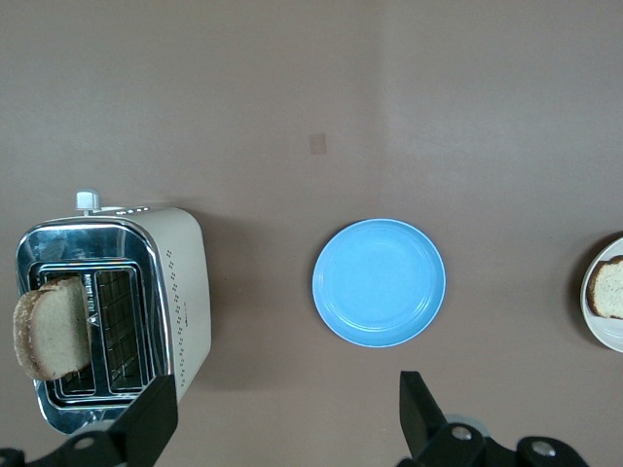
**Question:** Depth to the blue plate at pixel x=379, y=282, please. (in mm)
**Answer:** 575

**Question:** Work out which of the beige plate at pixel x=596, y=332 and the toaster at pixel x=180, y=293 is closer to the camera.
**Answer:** toaster

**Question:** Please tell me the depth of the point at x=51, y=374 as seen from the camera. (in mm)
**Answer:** 375

